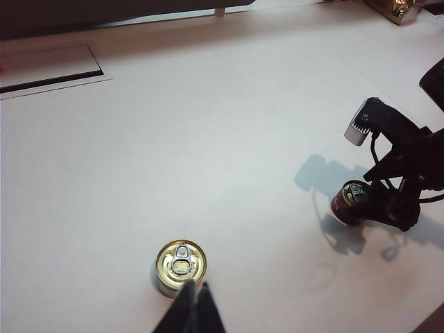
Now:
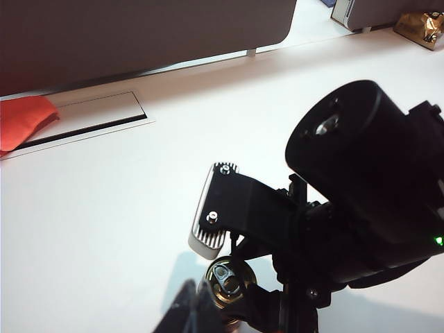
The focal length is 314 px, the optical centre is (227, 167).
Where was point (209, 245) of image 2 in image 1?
moved
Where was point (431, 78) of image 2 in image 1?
[396, 53]
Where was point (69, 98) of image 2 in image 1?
[11, 49]
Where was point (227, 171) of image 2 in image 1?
moved
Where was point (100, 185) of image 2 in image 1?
[48, 147]
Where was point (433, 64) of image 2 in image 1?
[399, 39]
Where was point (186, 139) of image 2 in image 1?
[147, 100]
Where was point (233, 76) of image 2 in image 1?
[199, 36]
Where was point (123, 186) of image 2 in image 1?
[75, 148]
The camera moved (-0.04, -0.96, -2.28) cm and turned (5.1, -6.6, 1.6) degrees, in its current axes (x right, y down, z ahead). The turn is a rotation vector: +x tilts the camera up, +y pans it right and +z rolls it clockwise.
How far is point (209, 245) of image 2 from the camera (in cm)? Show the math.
In image 1: it moved, so can't triangulate
Estimated depth ≈ 19.9 cm
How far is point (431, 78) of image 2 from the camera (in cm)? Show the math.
In image 1: (396, 53)
Lens distortion: small
Corrected for the turn = (396, 53) rotated by (-5.1, 6.6, -1.6) degrees = (437, 72)
Disparity in x = 437 − 431 = 6 px, too small to triangulate
Estimated depth ≈ 79.0 cm
